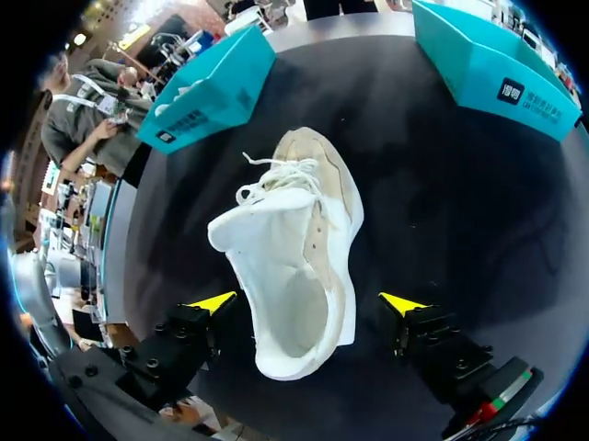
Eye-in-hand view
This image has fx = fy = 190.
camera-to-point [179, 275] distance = 33.8 cm.
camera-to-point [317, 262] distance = 14.2 cm.
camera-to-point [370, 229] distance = 23.1 cm.
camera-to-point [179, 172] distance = 41.9 cm.
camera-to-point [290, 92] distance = 33.7 cm.
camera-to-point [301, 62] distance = 35.8 cm.
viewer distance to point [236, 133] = 36.0 cm.
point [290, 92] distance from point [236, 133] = 14.4 cm.
